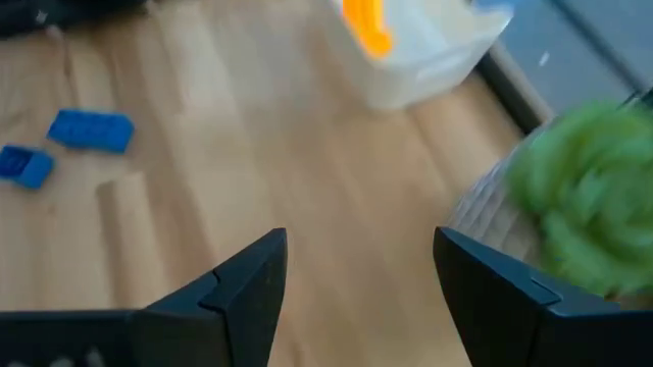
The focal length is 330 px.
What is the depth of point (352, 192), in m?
0.313
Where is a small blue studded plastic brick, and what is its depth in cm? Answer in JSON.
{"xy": [83, 128], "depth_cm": 31.4}
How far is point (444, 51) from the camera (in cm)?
27.9
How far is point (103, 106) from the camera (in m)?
0.340
